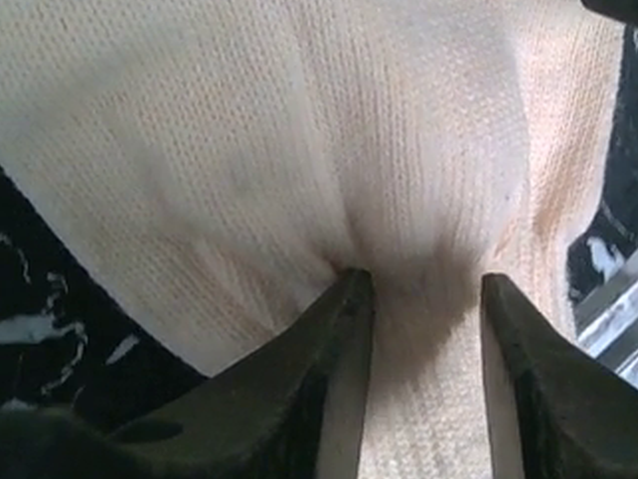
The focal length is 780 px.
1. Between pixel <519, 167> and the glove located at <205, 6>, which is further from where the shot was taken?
pixel <519, 167>
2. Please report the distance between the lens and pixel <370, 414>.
0.147 m
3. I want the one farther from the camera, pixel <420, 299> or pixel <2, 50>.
pixel <420, 299>
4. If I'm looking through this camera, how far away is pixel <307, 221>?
0.136 m
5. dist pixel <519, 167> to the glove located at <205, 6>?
0.064 m
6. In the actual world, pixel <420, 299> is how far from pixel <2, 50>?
0.080 m
